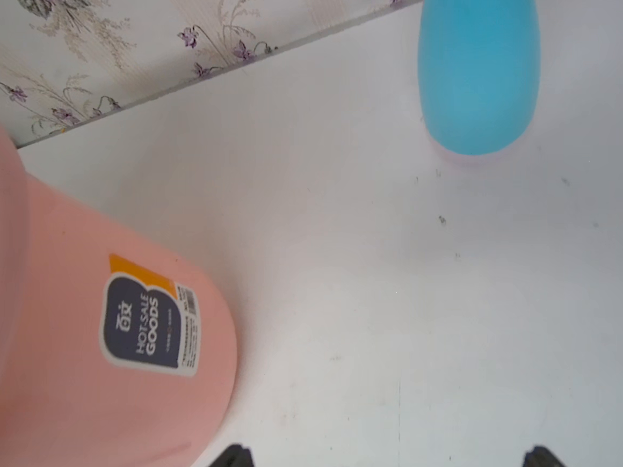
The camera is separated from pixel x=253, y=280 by 315 mm.
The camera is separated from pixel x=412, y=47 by 334 mm.
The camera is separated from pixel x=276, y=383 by 274 mm.
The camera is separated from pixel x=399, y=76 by 328 mm.
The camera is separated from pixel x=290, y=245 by 312 mm.
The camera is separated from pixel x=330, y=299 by 280 mm.
